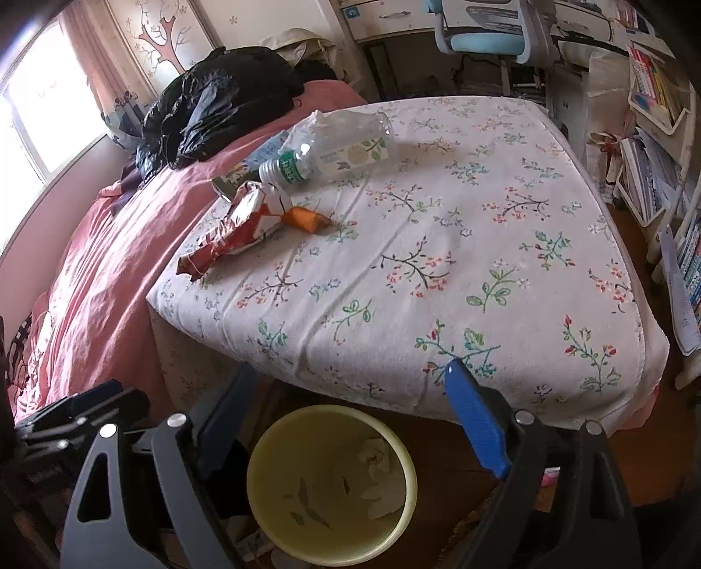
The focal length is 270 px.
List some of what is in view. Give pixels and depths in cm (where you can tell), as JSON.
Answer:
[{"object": "red wrapper", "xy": [237, 228], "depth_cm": 22.9}, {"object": "window", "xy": [31, 114]}]

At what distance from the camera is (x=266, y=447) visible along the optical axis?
1.012 feet

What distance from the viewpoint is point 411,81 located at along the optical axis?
1217 millimetres

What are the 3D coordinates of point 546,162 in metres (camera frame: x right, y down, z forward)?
(0.207, -0.139, 0.203)

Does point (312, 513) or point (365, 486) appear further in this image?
point (365, 486)

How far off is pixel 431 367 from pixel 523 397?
0.057 metres

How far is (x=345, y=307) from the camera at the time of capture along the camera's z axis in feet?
0.581

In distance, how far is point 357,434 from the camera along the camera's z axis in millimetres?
445

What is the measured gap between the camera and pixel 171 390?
30.3cm

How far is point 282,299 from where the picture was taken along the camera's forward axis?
199mm

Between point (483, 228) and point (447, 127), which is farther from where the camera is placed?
point (447, 127)

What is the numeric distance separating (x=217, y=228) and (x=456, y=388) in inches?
9.90

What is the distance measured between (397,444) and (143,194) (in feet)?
2.689

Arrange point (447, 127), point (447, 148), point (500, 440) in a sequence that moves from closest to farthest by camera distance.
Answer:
point (500, 440) < point (447, 148) < point (447, 127)

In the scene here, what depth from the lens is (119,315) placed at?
0.268 m

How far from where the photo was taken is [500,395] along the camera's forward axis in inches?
3.19

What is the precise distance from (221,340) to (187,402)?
190mm

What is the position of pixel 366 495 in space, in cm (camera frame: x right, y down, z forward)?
(3.2, 39.5, 42.1)
